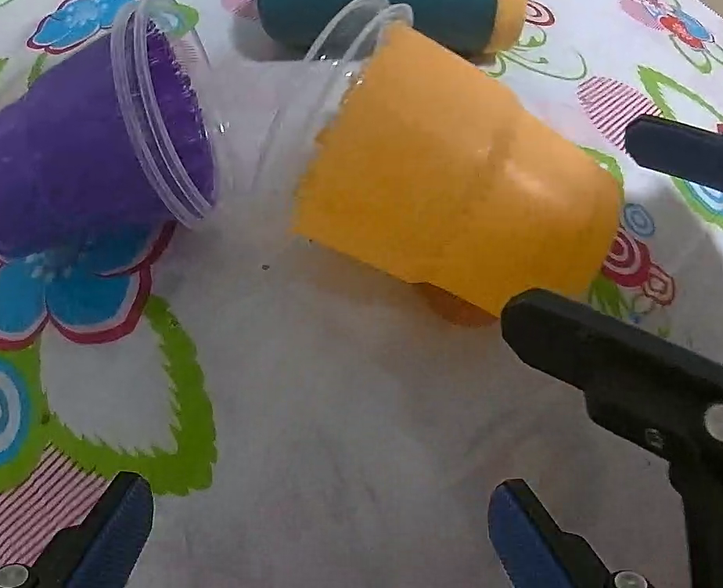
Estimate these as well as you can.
Q: Please tell me the depth of point [249, 447] as seen from the camera. Give it in cm. Roughly is fine.
A: 13 cm
Q: How far is point [605, 83] from point [627, 459] in cm? Roughly is fine.
A: 18 cm
Q: Tell me how far into the scene point [199, 394] sits, measured from the camera. Give it in cm. Roughly is fine.
A: 13 cm
Q: Quick one: depth of point [122, 215] in cm? Roughly is fine.
A: 12 cm
